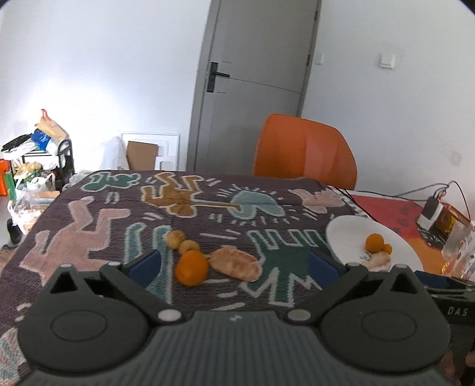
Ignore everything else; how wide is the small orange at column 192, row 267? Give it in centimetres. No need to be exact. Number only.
4

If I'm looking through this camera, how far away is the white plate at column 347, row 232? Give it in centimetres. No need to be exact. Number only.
37

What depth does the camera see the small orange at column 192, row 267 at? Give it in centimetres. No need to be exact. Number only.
24

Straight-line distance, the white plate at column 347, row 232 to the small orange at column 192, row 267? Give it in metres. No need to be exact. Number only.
0.29

